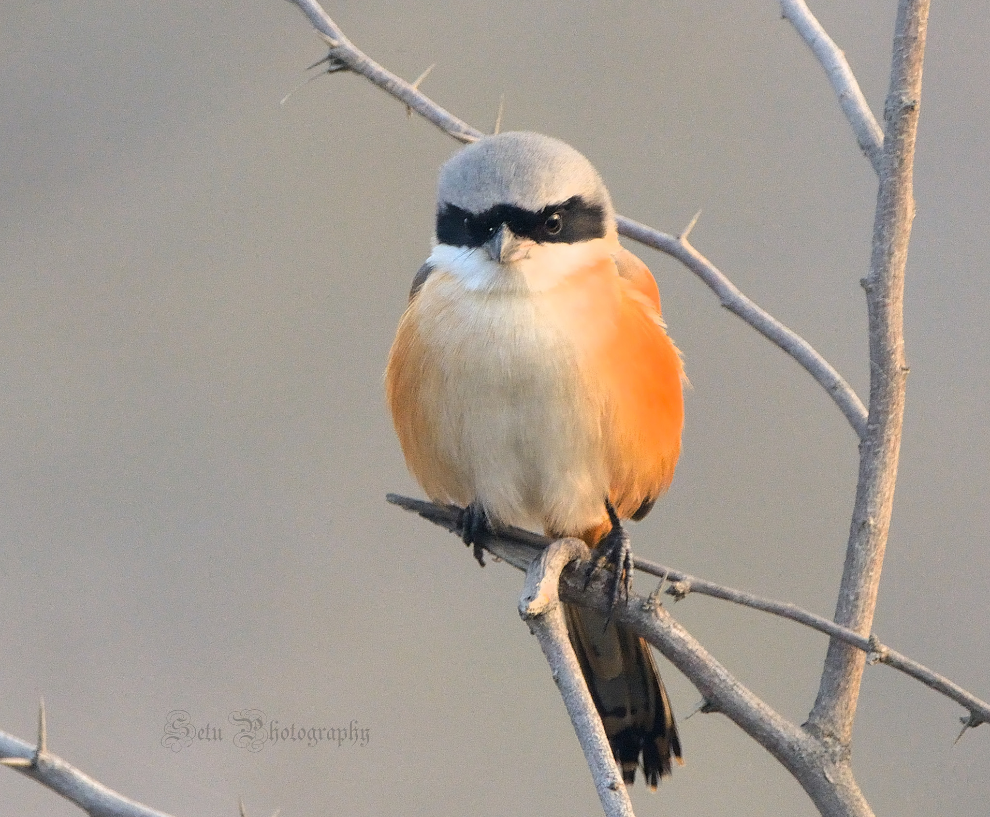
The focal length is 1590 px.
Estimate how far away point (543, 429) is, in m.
0.412
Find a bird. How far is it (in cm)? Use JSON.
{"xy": [544, 393], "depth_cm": 40.9}
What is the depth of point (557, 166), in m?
0.392
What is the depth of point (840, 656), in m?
0.374
